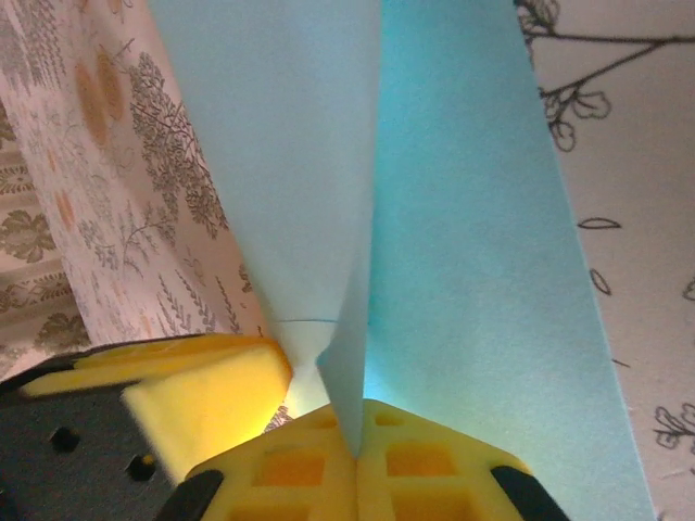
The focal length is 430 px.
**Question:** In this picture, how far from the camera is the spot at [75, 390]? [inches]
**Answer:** 3.9 in.

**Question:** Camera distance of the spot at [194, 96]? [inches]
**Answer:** 4.9 in.

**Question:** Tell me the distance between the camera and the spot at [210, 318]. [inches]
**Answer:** 6.9 in.

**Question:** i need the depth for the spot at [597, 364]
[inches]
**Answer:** 2.4 in.

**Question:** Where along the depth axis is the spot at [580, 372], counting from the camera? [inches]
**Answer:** 2.5 in.

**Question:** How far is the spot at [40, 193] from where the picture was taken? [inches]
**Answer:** 17.8 in.

